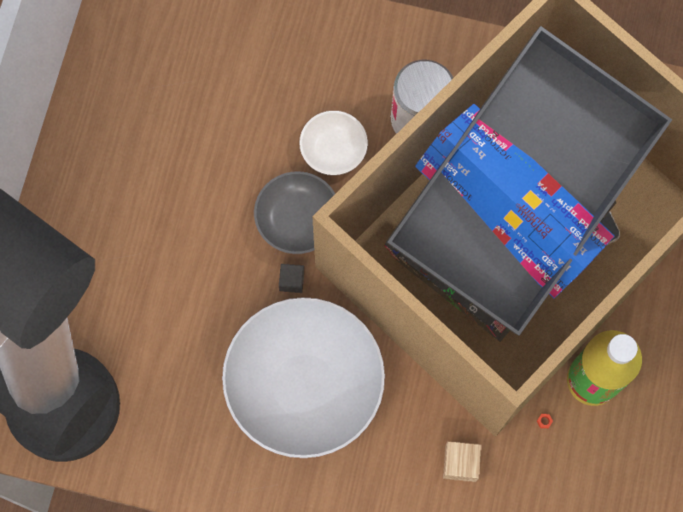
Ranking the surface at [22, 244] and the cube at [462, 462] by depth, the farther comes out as the cube at [462, 462].
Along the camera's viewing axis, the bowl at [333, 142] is one hundred eighty-four centimetres out.
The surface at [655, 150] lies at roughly one hundred eighty centimetres from the camera.
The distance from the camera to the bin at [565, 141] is one hundred sixty-three centimetres.
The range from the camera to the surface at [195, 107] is one hundred eighty-six centimetres.
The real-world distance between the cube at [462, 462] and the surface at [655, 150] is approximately forty-five centimetres.
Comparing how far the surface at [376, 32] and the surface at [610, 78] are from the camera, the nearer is the surface at [610, 78].
